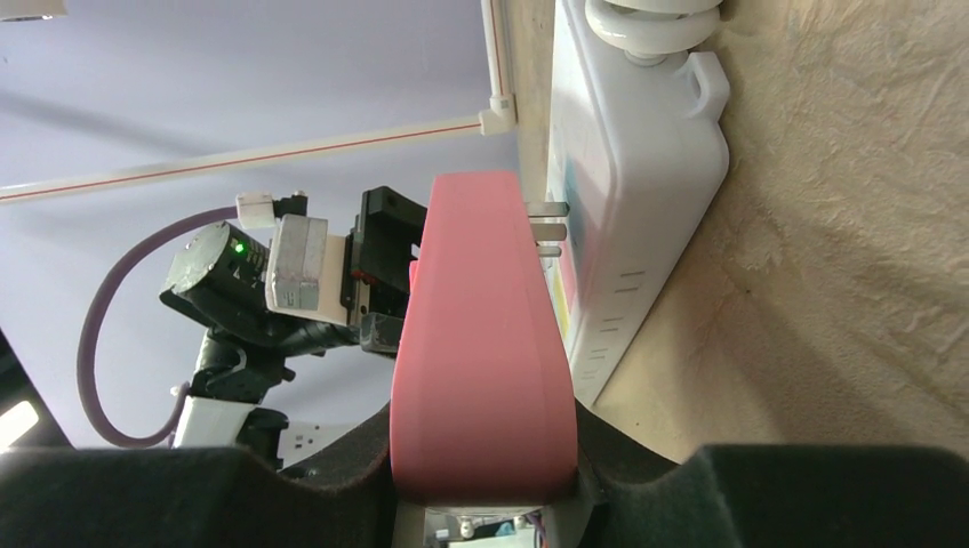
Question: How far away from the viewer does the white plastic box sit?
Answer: About 12.0 centimeters

